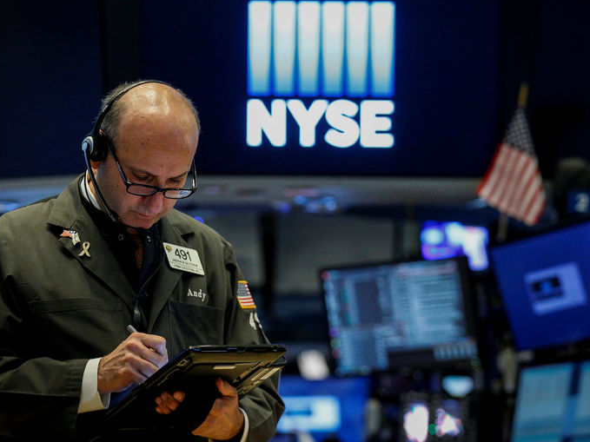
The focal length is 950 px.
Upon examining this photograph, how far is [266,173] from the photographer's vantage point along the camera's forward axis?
4.17m

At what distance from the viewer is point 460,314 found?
562cm

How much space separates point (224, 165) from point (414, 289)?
1.97 m

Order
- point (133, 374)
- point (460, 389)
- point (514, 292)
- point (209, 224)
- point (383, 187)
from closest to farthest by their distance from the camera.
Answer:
1. point (133, 374)
2. point (514, 292)
3. point (383, 187)
4. point (460, 389)
5. point (209, 224)

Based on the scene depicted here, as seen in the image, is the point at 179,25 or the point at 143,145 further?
the point at 179,25

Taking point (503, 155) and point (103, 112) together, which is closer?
point (103, 112)

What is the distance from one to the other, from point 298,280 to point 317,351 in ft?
5.77

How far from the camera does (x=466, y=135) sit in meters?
4.29

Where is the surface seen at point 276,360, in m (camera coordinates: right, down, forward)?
(-0.04, 0.32, 2.18)

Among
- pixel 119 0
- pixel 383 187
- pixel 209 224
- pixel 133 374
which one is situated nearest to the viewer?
pixel 133 374

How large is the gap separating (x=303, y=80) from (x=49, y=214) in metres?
2.08

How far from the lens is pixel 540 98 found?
18.7 feet

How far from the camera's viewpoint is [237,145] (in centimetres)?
414

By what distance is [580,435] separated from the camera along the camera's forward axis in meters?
4.79

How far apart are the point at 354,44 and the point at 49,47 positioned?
4.26ft

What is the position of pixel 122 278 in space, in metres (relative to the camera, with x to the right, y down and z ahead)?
(-0.41, 0.14, 2.24)

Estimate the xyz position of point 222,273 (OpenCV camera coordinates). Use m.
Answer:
(-0.19, 0.14, 2.49)

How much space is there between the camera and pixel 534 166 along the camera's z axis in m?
5.00

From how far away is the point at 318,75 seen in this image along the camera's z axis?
416 centimetres

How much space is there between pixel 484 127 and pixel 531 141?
2.05 ft

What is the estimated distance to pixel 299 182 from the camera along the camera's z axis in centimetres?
540

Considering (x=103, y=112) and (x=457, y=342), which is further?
(x=457, y=342)

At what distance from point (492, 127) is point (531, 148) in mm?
619
